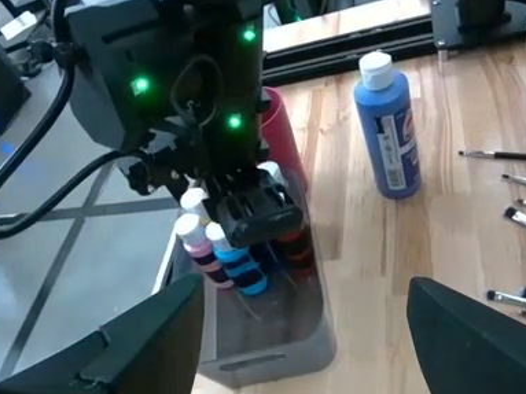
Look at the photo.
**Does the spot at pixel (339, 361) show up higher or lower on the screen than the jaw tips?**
lower

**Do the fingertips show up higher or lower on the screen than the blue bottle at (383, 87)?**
lower

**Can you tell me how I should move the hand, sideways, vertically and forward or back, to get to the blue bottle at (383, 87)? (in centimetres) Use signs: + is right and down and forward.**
(9.0, -3.9, 31.7)

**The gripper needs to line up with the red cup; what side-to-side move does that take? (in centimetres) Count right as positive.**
-0.4

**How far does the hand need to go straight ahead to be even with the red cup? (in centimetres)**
36.6

